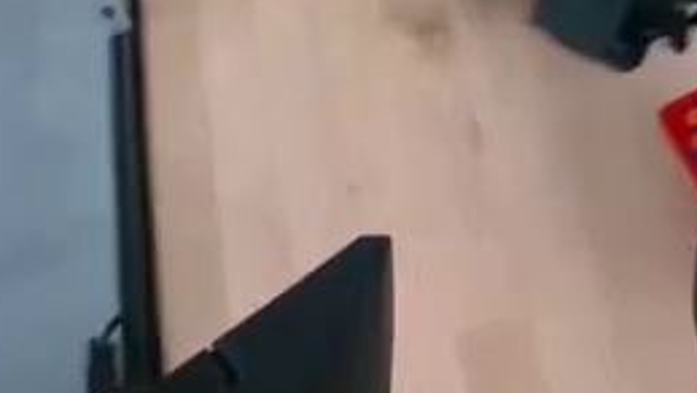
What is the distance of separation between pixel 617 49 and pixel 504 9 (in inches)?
9.67

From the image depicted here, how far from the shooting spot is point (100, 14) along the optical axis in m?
0.709

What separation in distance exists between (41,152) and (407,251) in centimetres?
145.9

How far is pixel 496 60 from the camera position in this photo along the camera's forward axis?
0.579 meters

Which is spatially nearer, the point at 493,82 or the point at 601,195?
the point at 601,195

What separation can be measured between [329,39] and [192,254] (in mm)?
178

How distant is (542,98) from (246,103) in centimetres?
21.5

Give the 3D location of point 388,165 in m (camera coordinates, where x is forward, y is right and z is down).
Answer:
(0.581, 0.028, -0.021)

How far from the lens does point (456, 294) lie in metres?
0.533

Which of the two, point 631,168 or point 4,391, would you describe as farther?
point 4,391

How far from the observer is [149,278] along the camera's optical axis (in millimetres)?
618

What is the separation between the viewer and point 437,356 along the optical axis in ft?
1.720

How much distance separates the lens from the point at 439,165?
0.567m

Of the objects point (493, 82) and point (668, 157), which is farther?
point (493, 82)

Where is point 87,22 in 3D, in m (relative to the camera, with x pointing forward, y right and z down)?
(0.723, -0.205, -0.140)

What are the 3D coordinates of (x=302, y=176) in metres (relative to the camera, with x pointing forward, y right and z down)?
(0.603, -0.029, -0.015)

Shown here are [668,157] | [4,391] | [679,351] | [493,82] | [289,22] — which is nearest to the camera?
[679,351]

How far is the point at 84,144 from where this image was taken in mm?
1820

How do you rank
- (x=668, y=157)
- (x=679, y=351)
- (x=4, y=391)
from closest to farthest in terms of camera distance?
(x=679, y=351)
(x=668, y=157)
(x=4, y=391)

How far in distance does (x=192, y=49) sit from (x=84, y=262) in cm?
112.3

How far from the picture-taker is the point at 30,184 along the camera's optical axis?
1.834 meters

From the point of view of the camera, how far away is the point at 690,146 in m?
0.474
